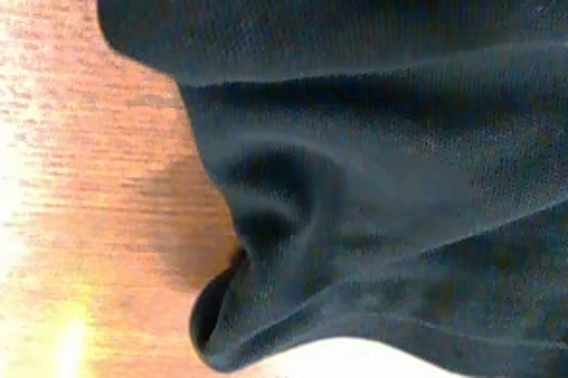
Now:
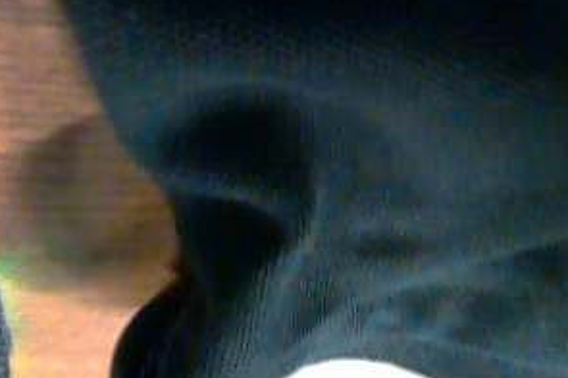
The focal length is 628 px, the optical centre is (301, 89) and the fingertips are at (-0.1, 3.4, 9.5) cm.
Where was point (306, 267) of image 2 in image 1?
[311, 250]
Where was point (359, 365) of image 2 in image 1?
[359, 346]
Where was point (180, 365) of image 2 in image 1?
[234, 302]
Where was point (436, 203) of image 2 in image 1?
[388, 213]
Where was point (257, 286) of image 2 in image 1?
[278, 253]
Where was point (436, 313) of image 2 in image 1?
[405, 297]
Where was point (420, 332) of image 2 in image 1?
[396, 313]
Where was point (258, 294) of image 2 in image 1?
[279, 257]
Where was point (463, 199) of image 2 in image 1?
[404, 210]
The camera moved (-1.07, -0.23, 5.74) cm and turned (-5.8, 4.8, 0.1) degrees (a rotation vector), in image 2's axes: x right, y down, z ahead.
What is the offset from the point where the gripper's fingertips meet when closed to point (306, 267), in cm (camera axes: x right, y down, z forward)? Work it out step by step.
Same point in image 1: (311, 250)
Lens distortion: small
Without the rotation = (311, 250) rotated by (5.8, -4.8, -0.1) degrees = (259, 184)
Parallax in y = 184 - 267 = -83 px
Pixels from centre = 184 - 89 = 95 px
Depth = (focal length * move down - pixels from centre * move ahead) / parallax = (628 * (-0.23) - 95 * 5.74) / (-83) = (-144.44 - 545.3) / (-83) = -689.74 / (-83) = 8.3 cm
Right of the camera = (x - centre x) * depth / focal length = (306 - 301) * 8.3 / 628 = 0.1 cm
Down from the camera = (y - centre y) * depth / focal length = (267 - 89) * 8.3 / 628 = 2.4 cm
Offset = (right, down, depth) - fingertips = (0.1, 2.4, 8.3) - (-0.1, 3.4, 9.5) = (0.2, -1.0, -1.2) cm
Would the fingertips close on that exact spot? maybe
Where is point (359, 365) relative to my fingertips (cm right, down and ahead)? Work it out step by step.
Same point in image 1: (359, 346)
Lens distortion: small
Without the rotation = (359, 346) rotated by (5.8, -4.8, -0.1) degrees = (305, 274)
Parallax in y = 274 - 365 = -91 px
Pixels from centre = 274 - 89 = 185 px
Depth = (focal length * move down - pixels from centre * move ahead) / parallax = (628 * (-0.23) - 185 * 5.74) / (-91) = (-144.44 - 1061.9) / (-91) = -1206.34 / (-91) = 13.3 cm
Right of the camera = (x - centre x) * depth / focal length = (359 - 301) * 13.3 / 628 = 1.2 cm
Down from the camera = (y - centre y) * depth / focal length = (365 - 89) * 13.3 / 628 = 5.8 cm
Offset = (right, down, depth) - fingertips = (1.2, 5.8, 13.3) - (-0.1, 3.4, 9.5) = (1.3, 2.4, 3.8) cm
Would the fingertips close on that exact spot? no
